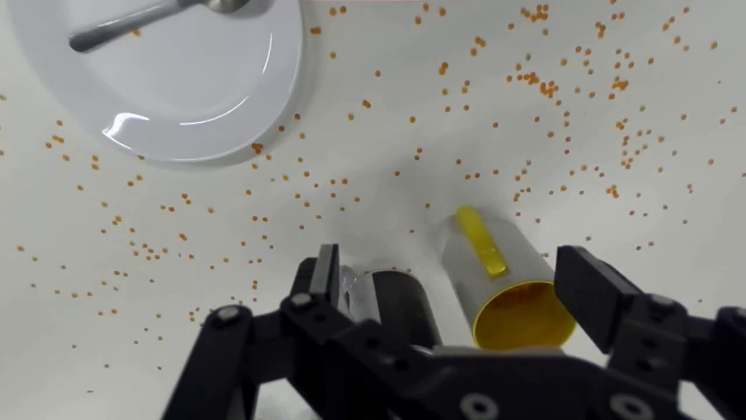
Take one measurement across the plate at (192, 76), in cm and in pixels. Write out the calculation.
Physical size ≈ 17.9 cm
Opposite edges: (42, 81), (298, 81)
Size in pixels = 298 - 42 = 256 px
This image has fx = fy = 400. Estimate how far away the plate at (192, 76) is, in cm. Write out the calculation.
Depth = focal length * physical size / size in pixels = 400 * 17.9 / 256 = 28.0 cm
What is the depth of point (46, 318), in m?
0.386
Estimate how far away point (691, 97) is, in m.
0.329
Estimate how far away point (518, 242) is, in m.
0.336
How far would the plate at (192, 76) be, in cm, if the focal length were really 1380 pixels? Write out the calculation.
Depth = focal length * physical size / size in pixels = 1380 * 17.9 / 256 = 96.5 cm
